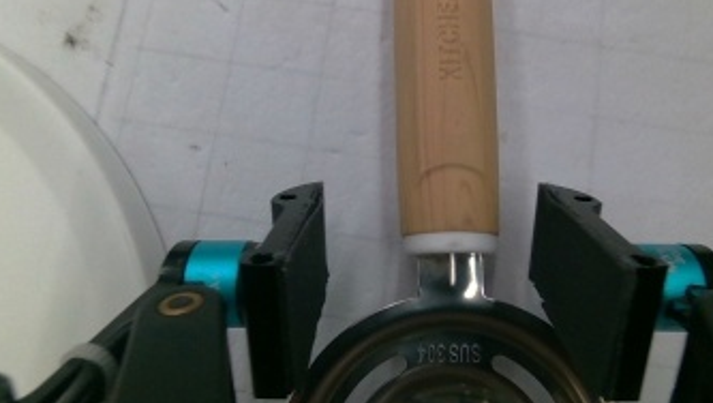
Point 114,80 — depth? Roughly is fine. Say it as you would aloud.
Twelve centimetres.

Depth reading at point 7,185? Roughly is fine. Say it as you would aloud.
Ten centimetres.

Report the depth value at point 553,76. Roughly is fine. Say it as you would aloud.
Twelve centimetres.

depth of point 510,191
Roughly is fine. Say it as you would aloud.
Eleven centimetres.

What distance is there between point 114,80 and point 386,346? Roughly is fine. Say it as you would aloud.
Nine centimetres.

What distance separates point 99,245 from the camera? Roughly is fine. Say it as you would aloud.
Ten centimetres.

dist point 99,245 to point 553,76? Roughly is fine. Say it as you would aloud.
Eleven centimetres.

